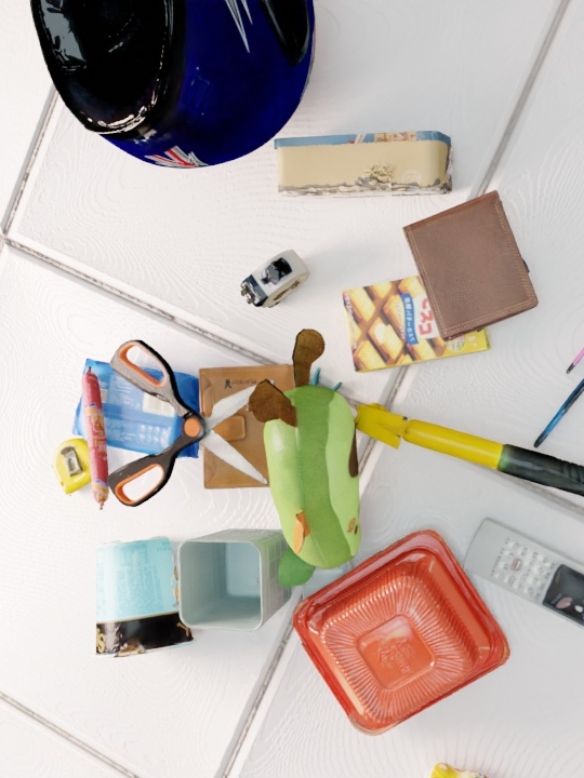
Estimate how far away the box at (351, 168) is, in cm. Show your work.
Edge pixels: (276, 165), (451, 162)
Physical span ~ 17.5 cm
Span in the image = sqrt((451 - 276)**2 + (165 - 162)**2) = 175 px
Focal length ~ 990 px
Depth = focal length * physical span / span in the image = 990 * 17.5 / 175 = 99.0 cm
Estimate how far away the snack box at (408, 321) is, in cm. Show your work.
Edge pixels: (351, 357), (486, 331)
Physical span ~ 14.0 cm
Span in the image = sqrt((486 - 351)**2 + (357 - 331)**2) = 137 px
Depth = focal length * physical span / span in the image = 990 * 14.0 / 137 = 101.2 cm
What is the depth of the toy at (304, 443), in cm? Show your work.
Edge pixels: (300, 331), (343, 565)
Physical span ~ 22.9 cm
Span in the image = sqrt((343 - 300)**2 + (565 - 331)**2) = 238 px
Depth = focal length * physical span / span in the image = 990 * 22.9 / 238 = 95.3 cm
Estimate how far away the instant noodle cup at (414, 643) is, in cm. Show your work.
Edge pixels: (325, 683), (474, 587)
Physical span ~ 17.8 cm
Span in the image = sqrt((474 - 325)**2 + (683 - 587)**2) = 177 px
Depth = focal length * physical span / span in the image = 990 * 17.8 / 177 = 99.6 cm
